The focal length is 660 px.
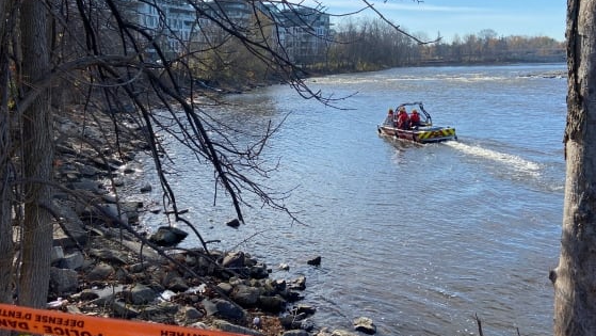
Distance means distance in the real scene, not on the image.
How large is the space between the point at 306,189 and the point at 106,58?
16.0m

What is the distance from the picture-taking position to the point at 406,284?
11.9 meters

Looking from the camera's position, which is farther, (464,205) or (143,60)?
(464,205)

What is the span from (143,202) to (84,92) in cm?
1276

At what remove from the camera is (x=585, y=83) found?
1.91 meters

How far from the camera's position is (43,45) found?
3.67 meters

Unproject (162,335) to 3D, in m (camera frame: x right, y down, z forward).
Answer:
(-0.57, 0.70, 2.76)

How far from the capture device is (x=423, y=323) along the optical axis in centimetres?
1024

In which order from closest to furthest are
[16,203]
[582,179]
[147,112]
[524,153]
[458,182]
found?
1. [582,179]
2. [16,203]
3. [147,112]
4. [458,182]
5. [524,153]

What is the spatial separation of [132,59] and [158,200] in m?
14.6

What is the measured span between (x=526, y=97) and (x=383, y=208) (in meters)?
32.2

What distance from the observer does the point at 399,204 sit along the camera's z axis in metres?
17.6

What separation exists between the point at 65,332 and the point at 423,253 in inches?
449

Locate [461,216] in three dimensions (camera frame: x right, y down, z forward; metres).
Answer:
(4.03, 1.19, 16.32)

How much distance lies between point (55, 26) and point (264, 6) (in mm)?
1425

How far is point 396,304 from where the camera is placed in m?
11.0

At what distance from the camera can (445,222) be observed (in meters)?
15.8

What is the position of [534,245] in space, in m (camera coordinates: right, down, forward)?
(4.94, 1.63, 13.80)

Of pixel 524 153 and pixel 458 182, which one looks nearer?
pixel 458 182

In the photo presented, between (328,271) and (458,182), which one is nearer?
(328,271)

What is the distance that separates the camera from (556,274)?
212cm

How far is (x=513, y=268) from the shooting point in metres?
12.6

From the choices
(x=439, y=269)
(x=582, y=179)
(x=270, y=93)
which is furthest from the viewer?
(x=270, y=93)
